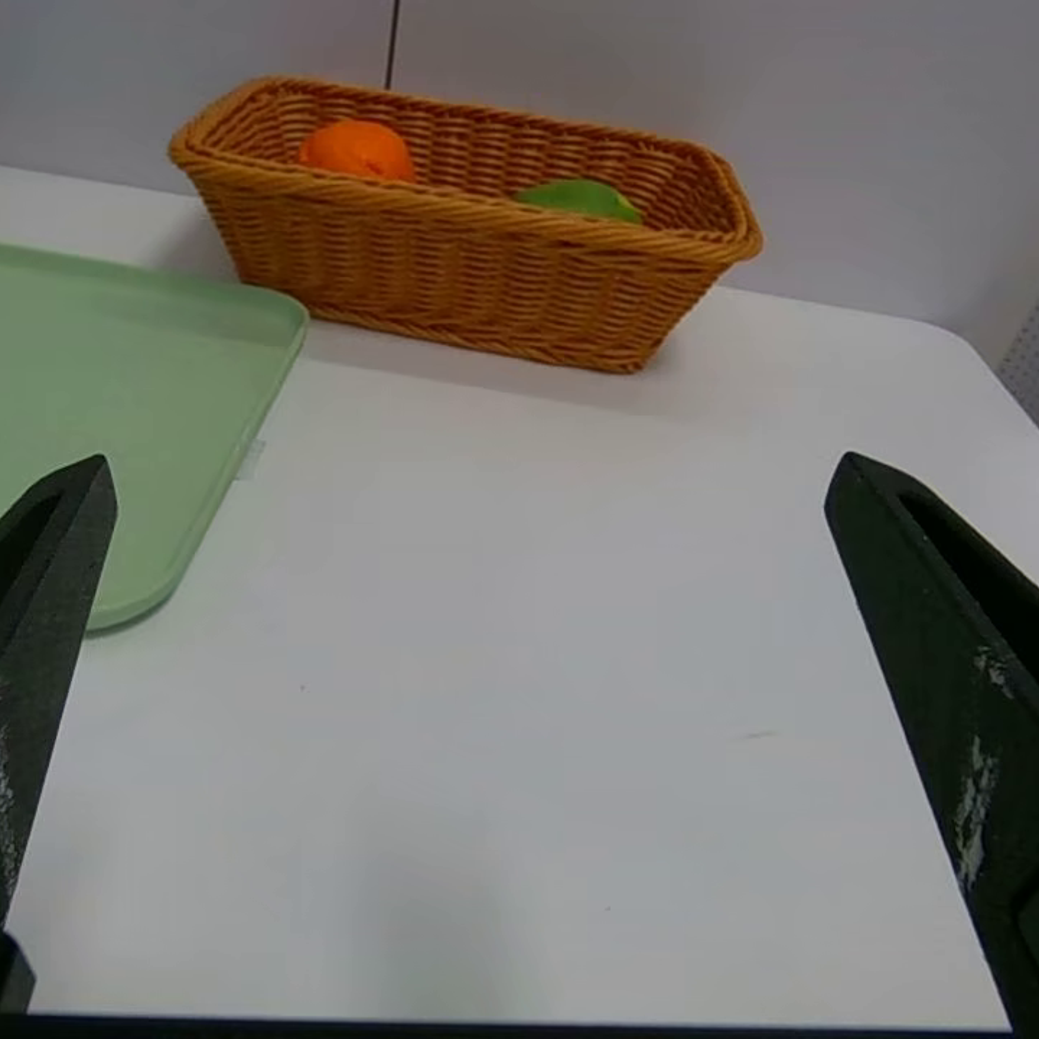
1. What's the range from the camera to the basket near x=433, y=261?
47 centimeters
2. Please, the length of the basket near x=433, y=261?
26 centimeters
